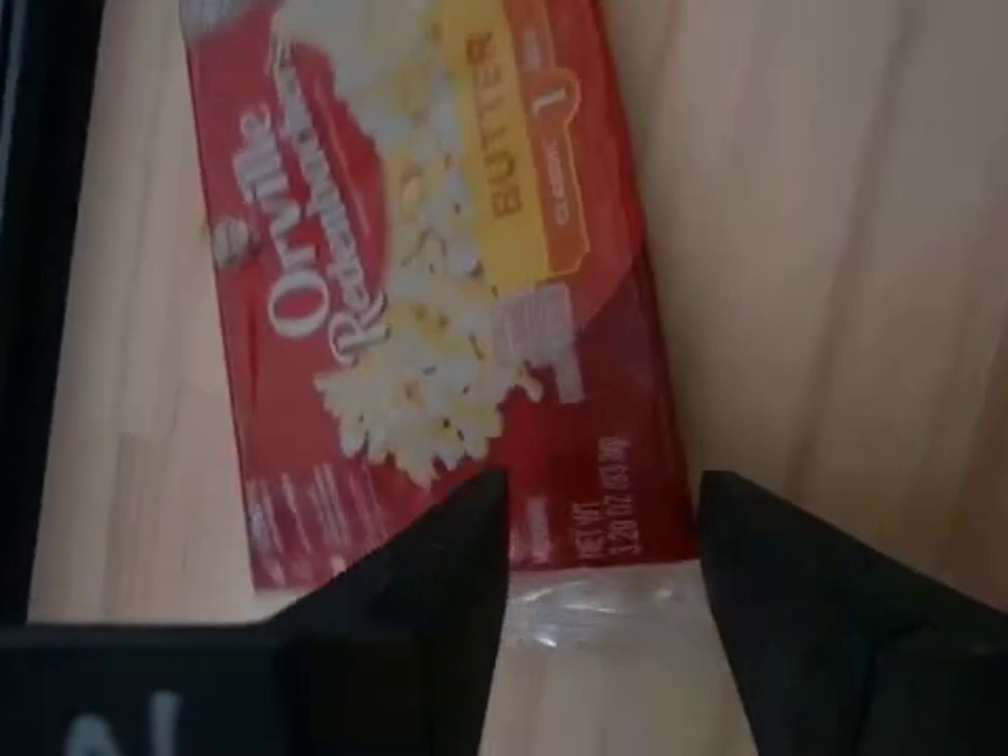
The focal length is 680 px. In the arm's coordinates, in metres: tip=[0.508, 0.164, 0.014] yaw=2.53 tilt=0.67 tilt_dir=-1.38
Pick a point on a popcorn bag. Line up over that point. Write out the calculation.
Popcorn bag: at (444, 332)
Going straight down, the gripper lands at: (625, 501)
Gap right in the image ≈ -0.036 m
Gap up in the image ≈ 0.031 m
Image right, in the arm's axes = (cos(yaw), sin(yaw)) = (cos(2.53), sin(2.53)) = (-0.819, 0.574)
Image up, in the arm's axes = (-sin(yaw), cos(yaw)) = (-0.574, -0.819)
Move = gap right × image right + gap up × image up = -0.036 × (-0.819, 0.574) + 0.031 × (-0.574, -0.819) = (0.012, -0.046) m
Goal = tip + move = (0.508, 0.164) + (0.012, -0.046) = (0.520, 0.118) m
Length of the move = √(0.012² + (-0.046)²) = 0.048 m
Already lined up (within 0.02 m)? 0.048 ≥ 0.02, so no
